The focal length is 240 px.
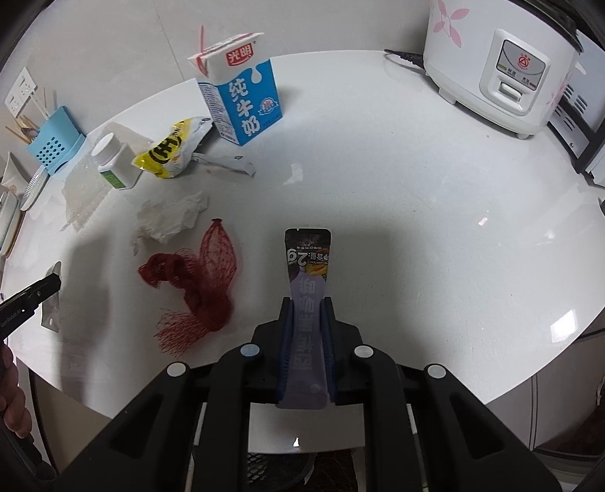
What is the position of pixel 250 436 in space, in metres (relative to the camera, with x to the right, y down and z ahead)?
(-0.036, 0.126, 0.118)

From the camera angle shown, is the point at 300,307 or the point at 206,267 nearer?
the point at 300,307

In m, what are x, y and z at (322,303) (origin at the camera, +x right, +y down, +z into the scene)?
(0.010, 0.029, 0.117)

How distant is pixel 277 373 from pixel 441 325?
4.92 inches

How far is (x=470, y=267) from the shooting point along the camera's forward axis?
0.150 metres

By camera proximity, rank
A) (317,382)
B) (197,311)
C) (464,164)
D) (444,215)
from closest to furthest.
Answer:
(317,382) < (197,311) < (444,215) < (464,164)

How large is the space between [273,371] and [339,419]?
0.091 meters

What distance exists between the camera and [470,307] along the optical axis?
5.44 inches

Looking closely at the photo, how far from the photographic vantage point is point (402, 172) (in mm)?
194

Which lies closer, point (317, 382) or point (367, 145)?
point (317, 382)

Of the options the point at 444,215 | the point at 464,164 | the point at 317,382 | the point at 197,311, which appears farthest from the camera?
the point at 464,164

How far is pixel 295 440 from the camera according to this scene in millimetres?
115

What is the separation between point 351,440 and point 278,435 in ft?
0.153

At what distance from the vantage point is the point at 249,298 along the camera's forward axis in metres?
0.160

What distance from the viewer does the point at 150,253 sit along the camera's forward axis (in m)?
0.186

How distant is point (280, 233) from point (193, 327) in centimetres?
9.5

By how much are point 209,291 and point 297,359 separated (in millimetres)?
77

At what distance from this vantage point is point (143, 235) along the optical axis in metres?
0.192

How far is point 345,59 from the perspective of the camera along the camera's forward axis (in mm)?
315

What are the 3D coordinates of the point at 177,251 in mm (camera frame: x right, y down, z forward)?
(-107, 5, 183)

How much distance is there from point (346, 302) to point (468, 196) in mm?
150

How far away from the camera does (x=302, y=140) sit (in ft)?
0.729

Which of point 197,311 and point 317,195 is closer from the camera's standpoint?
point 197,311
